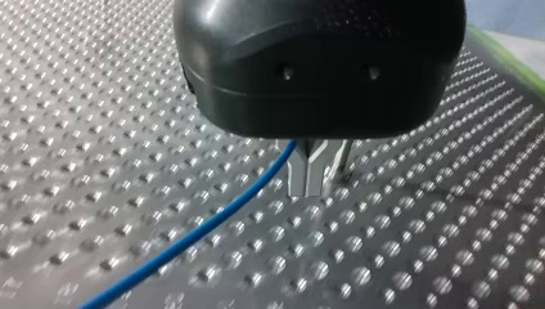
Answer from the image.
Operator: Please compute the straight-line distance between point (x=136, y=169) and the thin post @ (x=343, y=160). Report lengths in centimeters. Reply in plain English.
Robot: The distance is about 12.0 centimetres.
Operator: How far away does point (x=350, y=211) sit from the point where this was shot? Report lengths in centimeters. Reply in plain English.
Robot: Maybe 21.8 centimetres.
Operator: What depth does the camera see point (x=30, y=112) at? Report lengths in centimeters. Reply in plain English.
Robot: Approximately 24.3 centimetres.
Operator: quick check: the thin post @ (x=343, y=160) or point (x=121, y=46) closer to cam? Reply in plain English.
Robot: The thin post @ (x=343, y=160) is in front.
